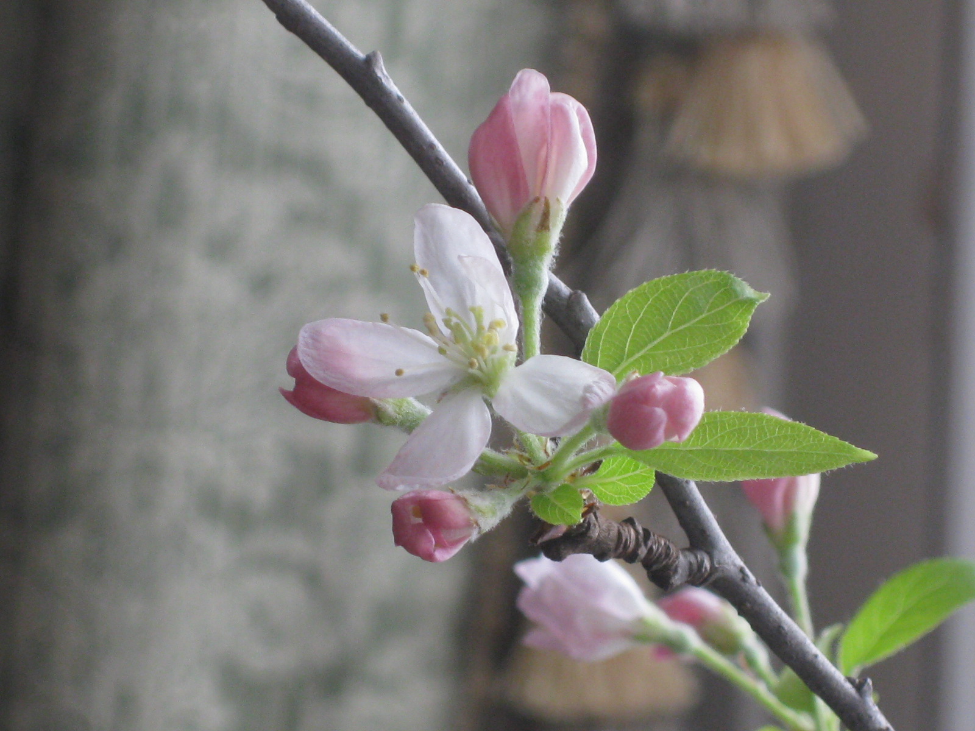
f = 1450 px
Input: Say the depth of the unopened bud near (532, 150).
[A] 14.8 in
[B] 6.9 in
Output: [B] 6.9 in
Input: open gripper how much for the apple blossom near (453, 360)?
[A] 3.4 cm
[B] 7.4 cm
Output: [A] 3.4 cm
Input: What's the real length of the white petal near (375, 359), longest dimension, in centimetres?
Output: 2.0 cm
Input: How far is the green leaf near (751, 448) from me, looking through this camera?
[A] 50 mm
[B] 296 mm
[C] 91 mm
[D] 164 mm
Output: [D] 164 mm
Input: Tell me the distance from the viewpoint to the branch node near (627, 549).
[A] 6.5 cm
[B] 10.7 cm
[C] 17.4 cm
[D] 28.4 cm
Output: [C] 17.4 cm
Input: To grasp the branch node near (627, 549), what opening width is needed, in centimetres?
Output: 0.5 cm
